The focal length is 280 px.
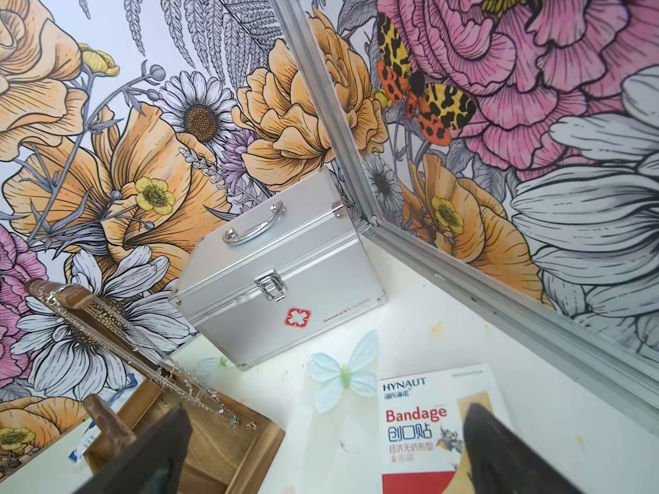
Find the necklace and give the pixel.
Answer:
[171,377]

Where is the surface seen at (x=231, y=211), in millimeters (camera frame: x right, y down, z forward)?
(-194, -64, 545)

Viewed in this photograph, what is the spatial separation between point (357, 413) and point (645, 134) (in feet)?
1.04

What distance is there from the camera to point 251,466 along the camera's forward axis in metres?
0.28

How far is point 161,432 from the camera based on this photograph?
0.246 feet

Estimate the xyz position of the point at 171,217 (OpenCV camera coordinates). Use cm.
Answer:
(-29.2, -4.9, 50.7)

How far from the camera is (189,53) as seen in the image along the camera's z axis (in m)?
0.44

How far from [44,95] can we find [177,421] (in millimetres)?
532

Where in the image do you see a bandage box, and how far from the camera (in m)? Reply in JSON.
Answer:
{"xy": [420, 423], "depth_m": 0.225}

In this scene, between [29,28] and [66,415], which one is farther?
[66,415]

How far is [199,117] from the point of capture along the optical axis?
473mm

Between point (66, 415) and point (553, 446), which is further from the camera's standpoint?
point (66, 415)

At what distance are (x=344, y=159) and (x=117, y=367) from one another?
2.030 ft

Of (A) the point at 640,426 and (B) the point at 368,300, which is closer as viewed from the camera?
(A) the point at 640,426

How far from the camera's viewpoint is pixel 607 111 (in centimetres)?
19.3

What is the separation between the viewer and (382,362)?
330mm

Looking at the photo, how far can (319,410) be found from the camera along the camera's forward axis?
32.2 centimetres

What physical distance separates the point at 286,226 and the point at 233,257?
0.08 meters

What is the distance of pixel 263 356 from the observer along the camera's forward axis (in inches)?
16.59
